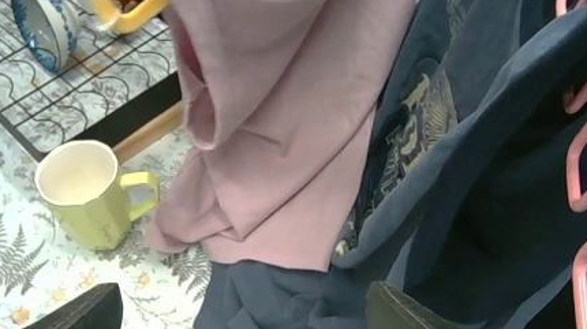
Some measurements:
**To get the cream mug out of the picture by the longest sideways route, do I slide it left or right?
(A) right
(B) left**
(A) right

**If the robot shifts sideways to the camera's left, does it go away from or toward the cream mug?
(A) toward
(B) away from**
(A) toward

